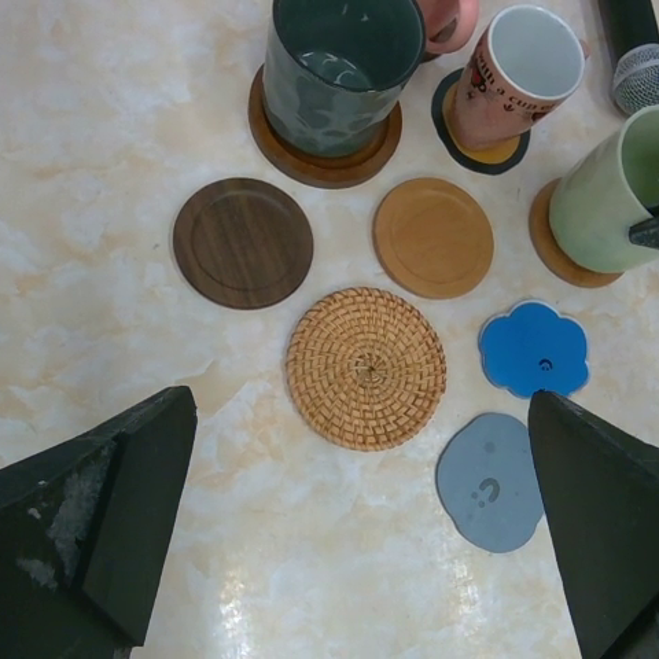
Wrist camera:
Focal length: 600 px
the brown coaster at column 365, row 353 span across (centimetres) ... 10.6
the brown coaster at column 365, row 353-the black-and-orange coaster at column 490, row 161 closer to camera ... brown coaster
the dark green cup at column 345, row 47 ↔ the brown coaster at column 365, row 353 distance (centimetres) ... 20.7
